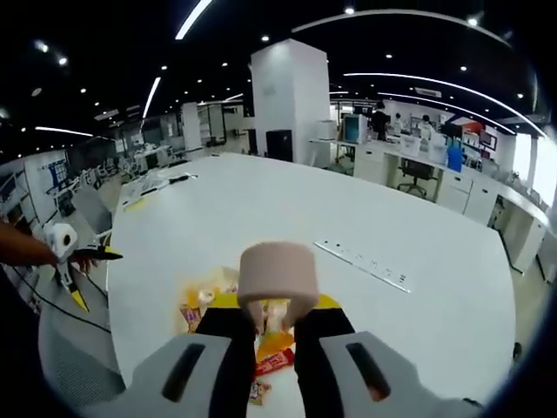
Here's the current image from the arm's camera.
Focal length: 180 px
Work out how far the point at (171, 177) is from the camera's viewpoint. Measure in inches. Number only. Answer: 48.0
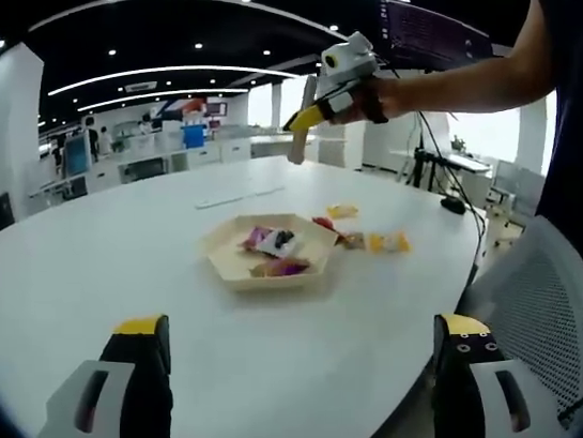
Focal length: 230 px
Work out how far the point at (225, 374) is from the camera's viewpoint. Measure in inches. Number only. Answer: 6.8
